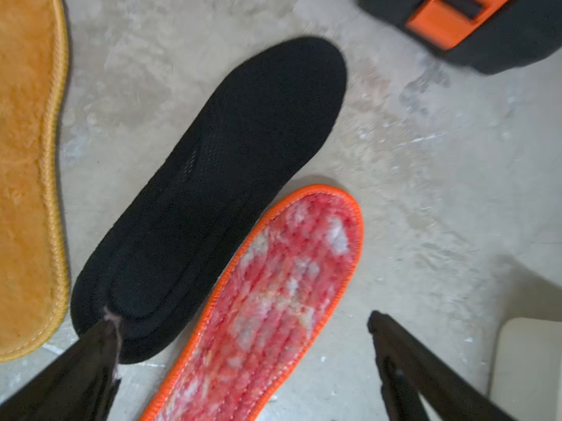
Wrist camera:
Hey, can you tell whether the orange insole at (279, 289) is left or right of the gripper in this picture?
right
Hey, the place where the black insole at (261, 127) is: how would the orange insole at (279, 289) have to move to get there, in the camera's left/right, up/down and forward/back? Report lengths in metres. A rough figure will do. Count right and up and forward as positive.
(-0.01, 0.10, 0.02)
